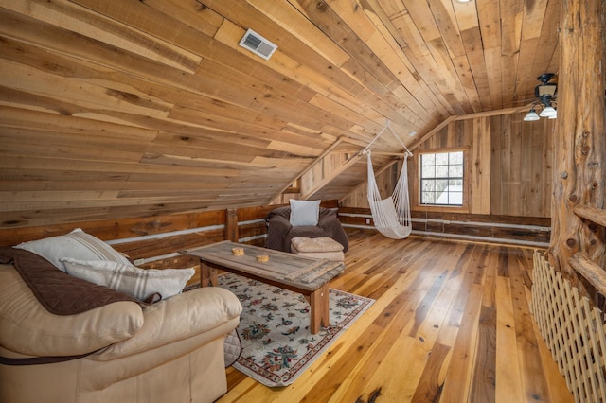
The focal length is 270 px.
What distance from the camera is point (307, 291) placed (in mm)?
1865

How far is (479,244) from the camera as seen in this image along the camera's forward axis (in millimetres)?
4559

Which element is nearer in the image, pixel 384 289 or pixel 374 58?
pixel 374 58

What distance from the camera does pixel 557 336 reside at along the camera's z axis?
161 centimetres

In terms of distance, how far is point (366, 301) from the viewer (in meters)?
2.46

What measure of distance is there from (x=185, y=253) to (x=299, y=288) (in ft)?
4.30

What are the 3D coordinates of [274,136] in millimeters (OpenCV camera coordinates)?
(-288, -646, 2697)

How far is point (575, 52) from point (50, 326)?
3.08m

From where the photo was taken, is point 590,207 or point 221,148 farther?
point 221,148

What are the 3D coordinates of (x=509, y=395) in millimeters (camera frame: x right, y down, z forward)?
(1044, 982, 1366)

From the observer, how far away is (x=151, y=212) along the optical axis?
283cm

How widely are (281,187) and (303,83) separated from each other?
1.92 meters

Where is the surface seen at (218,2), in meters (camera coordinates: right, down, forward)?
(-0.42, -1.00, 1.36)

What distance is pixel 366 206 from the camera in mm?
5707

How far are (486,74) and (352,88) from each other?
157cm

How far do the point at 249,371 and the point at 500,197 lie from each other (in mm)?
4666

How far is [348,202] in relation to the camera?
593 cm

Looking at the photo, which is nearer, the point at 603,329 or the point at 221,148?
the point at 603,329

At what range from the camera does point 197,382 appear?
4.15 ft

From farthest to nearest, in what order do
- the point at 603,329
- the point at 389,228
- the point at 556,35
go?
the point at 389,228 > the point at 556,35 > the point at 603,329

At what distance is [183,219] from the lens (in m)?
3.15

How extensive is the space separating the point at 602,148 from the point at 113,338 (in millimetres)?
2790

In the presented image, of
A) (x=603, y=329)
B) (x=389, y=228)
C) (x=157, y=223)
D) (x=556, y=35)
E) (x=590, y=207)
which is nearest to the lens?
(x=603, y=329)
